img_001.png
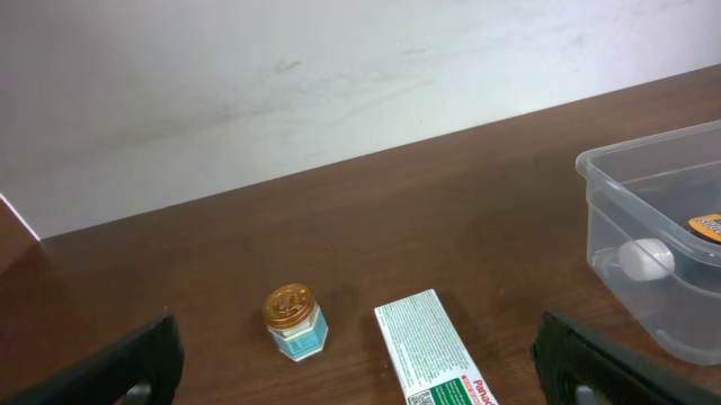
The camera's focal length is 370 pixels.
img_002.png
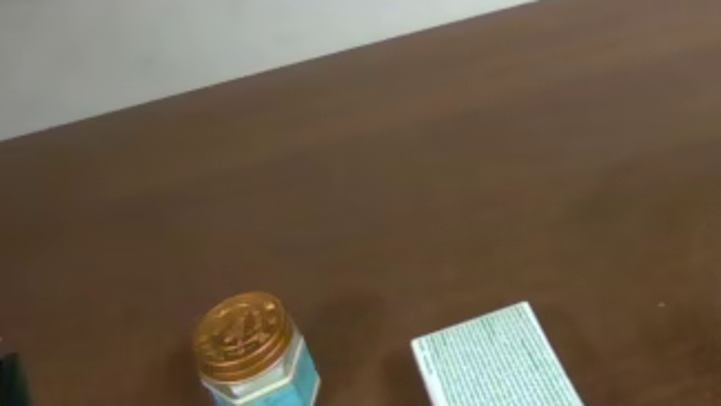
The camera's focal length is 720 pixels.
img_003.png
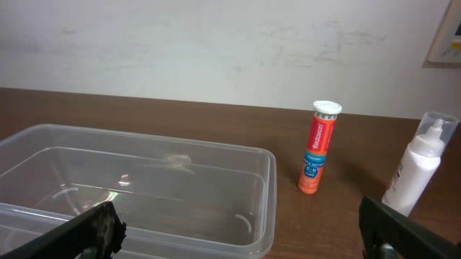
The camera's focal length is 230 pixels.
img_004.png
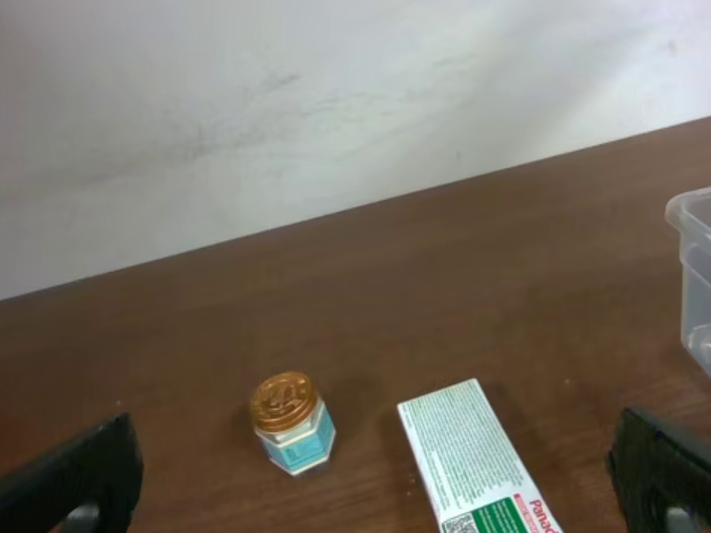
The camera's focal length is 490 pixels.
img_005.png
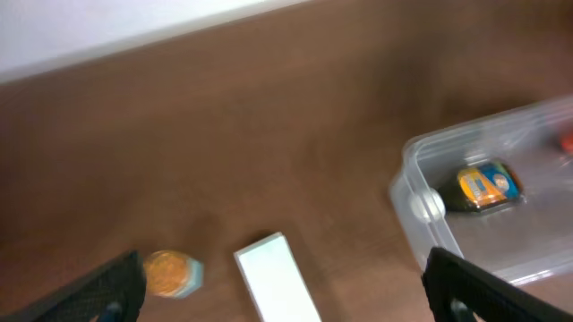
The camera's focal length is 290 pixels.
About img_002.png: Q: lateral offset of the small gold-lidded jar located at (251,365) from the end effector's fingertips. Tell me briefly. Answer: Looks like 5.2cm left.
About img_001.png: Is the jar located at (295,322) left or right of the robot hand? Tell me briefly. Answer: Left.
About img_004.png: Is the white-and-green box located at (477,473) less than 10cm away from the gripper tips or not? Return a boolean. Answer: False
